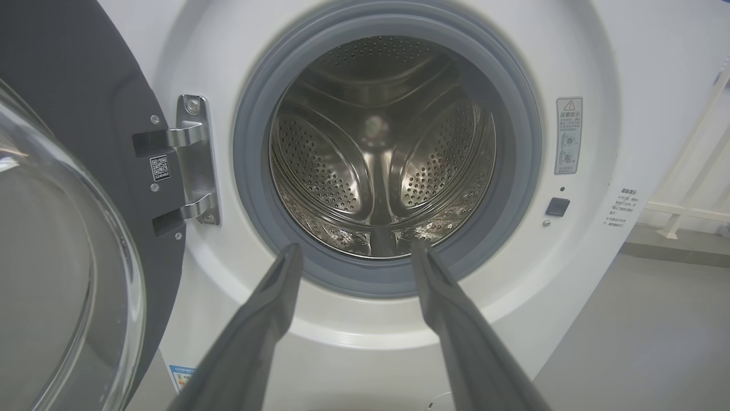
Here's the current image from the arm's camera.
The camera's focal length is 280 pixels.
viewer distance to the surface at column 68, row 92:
16 cm.
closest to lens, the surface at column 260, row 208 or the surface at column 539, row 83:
The surface at column 539, row 83.
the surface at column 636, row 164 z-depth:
29 cm.
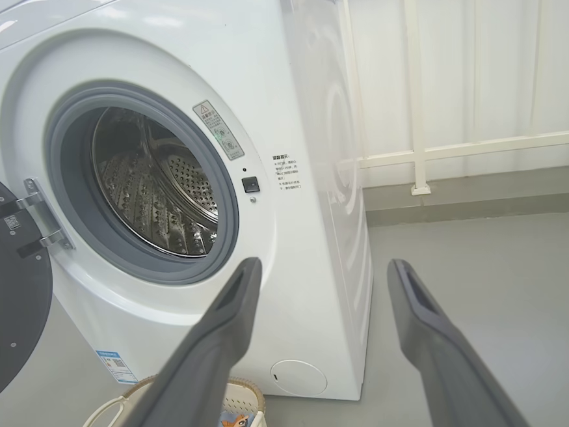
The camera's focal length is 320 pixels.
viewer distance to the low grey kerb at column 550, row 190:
103 cm.
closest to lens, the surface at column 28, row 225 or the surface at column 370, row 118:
The surface at column 28, row 225.
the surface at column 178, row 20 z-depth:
38 cm.
